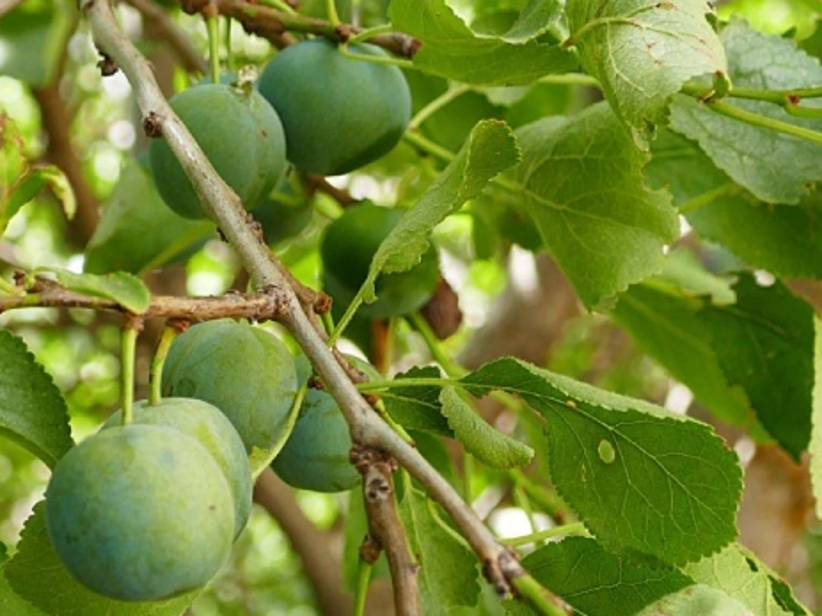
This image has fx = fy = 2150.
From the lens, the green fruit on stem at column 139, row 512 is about 273 millimeters away.
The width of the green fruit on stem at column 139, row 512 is 25 millimeters.
